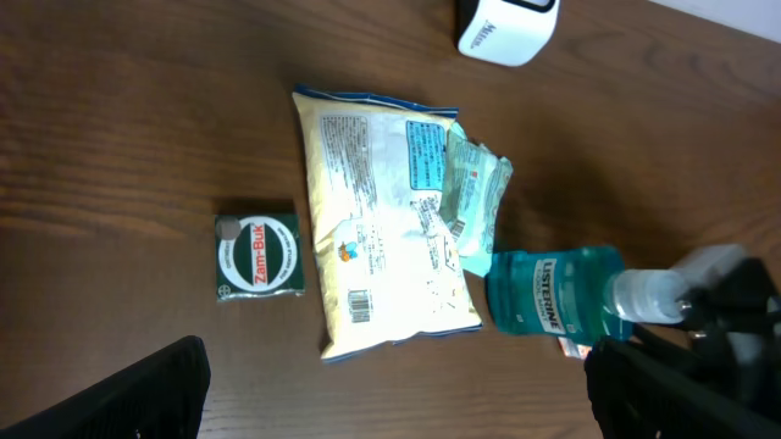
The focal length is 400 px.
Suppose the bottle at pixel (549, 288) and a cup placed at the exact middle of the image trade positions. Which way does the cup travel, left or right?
right

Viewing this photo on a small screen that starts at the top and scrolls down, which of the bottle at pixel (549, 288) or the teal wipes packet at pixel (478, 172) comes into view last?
the bottle

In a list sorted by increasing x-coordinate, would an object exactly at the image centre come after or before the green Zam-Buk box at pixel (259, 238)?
after

